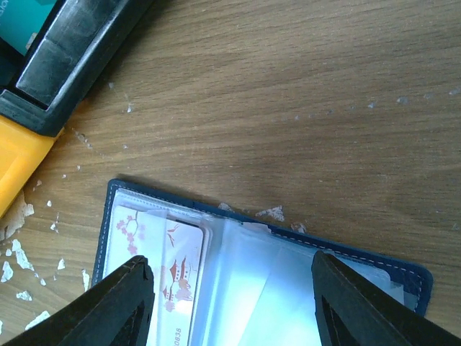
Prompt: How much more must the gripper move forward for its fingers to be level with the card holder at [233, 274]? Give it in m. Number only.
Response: 0.020

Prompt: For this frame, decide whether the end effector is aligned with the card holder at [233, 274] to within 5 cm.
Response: yes

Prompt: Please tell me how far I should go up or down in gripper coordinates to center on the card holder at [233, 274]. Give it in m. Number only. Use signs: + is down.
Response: 0.022

